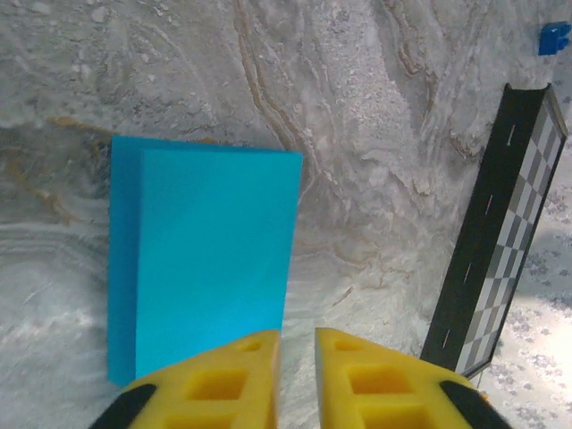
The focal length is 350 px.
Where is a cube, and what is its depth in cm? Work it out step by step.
Pixel: (552, 37)
Edges: (555, 22), (555, 54)
Span in the image = 54 - 22 = 32 px
True span ≈ 3.8 cm
Distance = focal length · true span / span in the image = 350 · 3.8 / 32 = 41.6 cm
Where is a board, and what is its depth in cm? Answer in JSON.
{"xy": [500, 250], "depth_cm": 40.0}
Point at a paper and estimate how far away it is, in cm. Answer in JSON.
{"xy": [210, 259], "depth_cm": 13.6}
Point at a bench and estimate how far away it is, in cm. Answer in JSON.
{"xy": [375, 134], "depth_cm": 24.0}
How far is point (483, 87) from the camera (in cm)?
35.2
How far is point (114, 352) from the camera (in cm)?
13.8
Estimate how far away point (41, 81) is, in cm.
10.8
